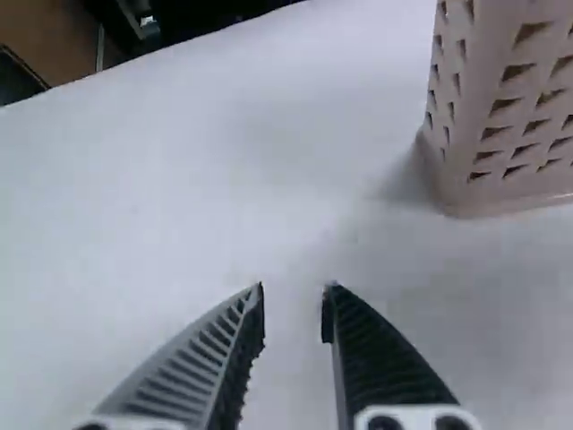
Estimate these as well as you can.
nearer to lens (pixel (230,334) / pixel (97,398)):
pixel (230,334)
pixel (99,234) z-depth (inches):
10.0
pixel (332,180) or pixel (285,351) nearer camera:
pixel (285,351)
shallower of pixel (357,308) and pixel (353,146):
pixel (357,308)
